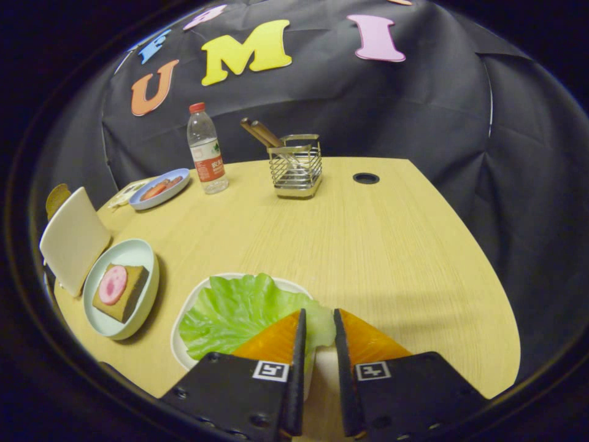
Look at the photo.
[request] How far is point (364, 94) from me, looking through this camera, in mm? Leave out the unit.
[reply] 486
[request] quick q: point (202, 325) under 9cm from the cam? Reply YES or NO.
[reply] NO
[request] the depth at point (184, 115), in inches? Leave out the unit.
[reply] 24
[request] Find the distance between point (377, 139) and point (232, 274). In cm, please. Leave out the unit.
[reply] 65
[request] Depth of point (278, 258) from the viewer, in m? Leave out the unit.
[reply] 0.24
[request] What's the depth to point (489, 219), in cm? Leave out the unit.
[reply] 43
